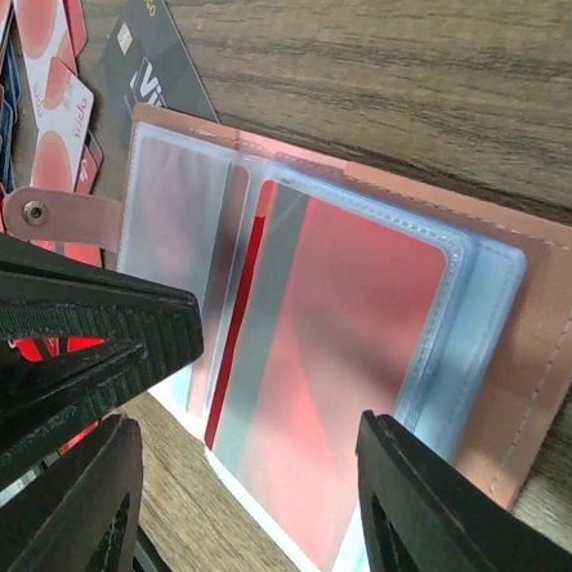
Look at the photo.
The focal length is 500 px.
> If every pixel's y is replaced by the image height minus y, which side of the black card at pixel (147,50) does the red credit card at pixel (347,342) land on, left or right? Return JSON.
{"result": "right"}
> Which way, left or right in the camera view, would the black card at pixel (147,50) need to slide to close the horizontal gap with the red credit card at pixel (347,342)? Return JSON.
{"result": "right"}
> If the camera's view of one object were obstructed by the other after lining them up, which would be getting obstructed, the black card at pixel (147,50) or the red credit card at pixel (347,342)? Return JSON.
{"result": "the black card"}
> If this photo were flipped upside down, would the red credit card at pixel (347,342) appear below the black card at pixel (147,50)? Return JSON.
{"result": "no"}
